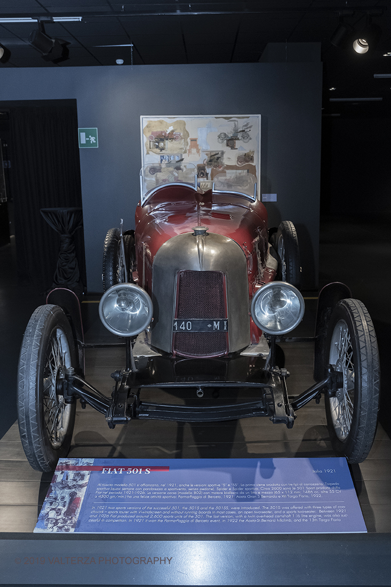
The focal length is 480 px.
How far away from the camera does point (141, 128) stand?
6090 millimetres

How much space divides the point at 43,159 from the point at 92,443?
229 inches

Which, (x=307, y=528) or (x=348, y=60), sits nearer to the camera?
(x=307, y=528)

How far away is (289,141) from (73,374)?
473 centimetres

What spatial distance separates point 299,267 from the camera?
411 centimetres

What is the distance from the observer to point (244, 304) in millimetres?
2682

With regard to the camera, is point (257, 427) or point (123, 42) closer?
point (257, 427)

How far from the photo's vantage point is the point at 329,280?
272 inches

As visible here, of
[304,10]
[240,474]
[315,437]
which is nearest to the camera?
[240,474]

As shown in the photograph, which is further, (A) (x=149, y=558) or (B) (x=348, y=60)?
(B) (x=348, y=60)

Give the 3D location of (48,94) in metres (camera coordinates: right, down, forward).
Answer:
(-1.84, -2.50, 6.07)

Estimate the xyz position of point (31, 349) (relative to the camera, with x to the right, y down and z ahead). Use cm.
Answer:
(-76, 26, 226)

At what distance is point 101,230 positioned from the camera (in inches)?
250

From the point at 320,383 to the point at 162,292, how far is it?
3.12ft

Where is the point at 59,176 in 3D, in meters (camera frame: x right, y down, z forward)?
(-2.14, -1.84, 7.61)

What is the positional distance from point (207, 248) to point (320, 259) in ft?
20.9

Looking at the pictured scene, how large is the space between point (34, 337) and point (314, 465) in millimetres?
1460

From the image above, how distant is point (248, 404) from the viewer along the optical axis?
2.35m

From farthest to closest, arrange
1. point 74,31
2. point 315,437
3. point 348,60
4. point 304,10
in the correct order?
point 348,60 → point 74,31 → point 304,10 → point 315,437

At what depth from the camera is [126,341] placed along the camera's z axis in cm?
256

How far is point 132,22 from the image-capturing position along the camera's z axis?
6.23m

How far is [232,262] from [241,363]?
55 cm

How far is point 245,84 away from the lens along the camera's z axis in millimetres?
6000
